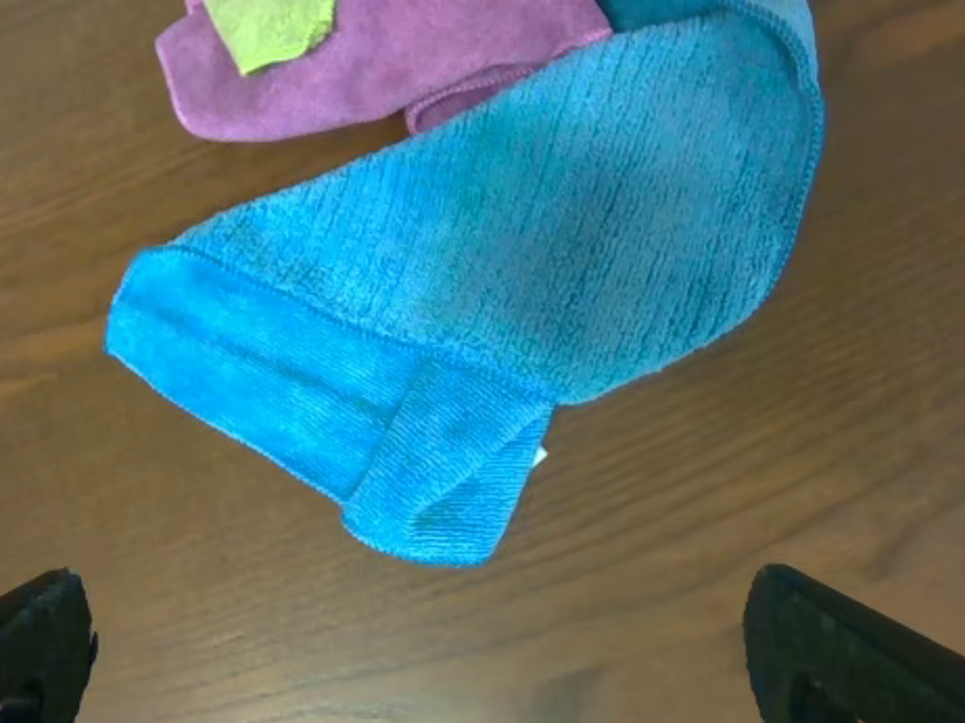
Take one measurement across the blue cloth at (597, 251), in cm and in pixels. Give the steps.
Physical size ≈ 24.8 cm
Opposite edges: (248, 442), (822, 129)
Size in pixels = √((822 - 248)² + (442 - 129)²) = 654 px
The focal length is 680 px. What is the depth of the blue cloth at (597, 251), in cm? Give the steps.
Distance = focal length × physical size / size in pixels = 680 × 24.8 / 654 = 25.8 cm
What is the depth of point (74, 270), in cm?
31.6
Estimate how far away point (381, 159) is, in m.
0.283
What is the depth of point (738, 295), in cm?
24.7
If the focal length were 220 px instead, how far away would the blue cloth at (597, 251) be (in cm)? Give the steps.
Distance = focal length × physical size / size in pixels = 220 × 24.8 / 654 = 8.3 cm
